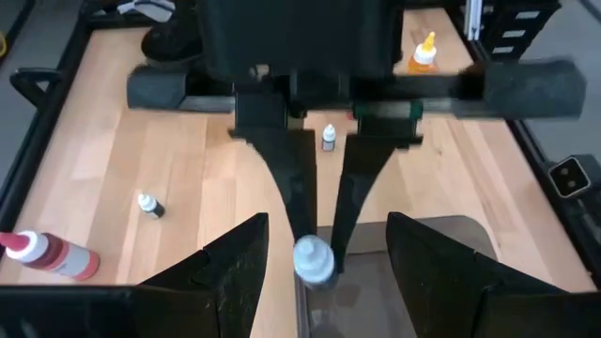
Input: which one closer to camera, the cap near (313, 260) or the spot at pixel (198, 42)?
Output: The cap near (313, 260)
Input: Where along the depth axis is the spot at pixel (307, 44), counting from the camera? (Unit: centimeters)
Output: 7.2 centimeters
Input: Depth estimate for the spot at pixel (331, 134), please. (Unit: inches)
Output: 16.7 inches
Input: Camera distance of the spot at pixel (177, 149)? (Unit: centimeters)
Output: 45.6 centimeters
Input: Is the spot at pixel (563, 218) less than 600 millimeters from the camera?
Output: Yes
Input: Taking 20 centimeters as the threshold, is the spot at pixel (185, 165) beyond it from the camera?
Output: Yes
